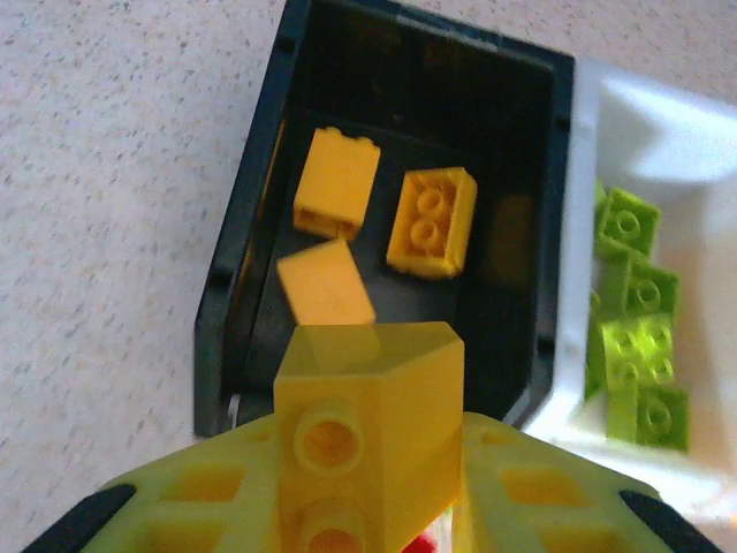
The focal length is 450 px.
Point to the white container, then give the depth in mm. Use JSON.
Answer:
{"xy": [662, 127], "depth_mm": 205}

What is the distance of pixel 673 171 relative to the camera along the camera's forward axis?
0.233 meters

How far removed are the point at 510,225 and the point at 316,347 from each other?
0.432ft

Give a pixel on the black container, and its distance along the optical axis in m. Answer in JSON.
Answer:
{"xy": [240, 254], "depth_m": 0.147}

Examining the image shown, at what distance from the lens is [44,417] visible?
0.191m

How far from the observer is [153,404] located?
0.200 metres

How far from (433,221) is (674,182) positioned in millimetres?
141

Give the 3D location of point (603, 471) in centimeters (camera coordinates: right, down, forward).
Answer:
(3.5, 3.0, 6.7)

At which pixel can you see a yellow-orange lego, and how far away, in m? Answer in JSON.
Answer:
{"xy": [369, 415], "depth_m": 0.068}

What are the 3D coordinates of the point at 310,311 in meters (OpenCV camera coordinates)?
(-0.024, 0.015, 0.187)

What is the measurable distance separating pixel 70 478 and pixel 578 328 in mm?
214

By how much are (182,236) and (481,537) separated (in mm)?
202

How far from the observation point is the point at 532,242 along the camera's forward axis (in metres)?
0.170

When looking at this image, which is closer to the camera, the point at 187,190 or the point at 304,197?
the point at 304,197

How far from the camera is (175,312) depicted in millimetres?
210

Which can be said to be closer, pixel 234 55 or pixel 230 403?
pixel 230 403

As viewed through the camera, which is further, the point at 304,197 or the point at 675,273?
the point at 675,273

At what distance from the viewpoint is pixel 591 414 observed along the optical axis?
0.232 metres

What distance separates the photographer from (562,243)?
0.543ft

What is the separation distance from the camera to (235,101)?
0.782ft
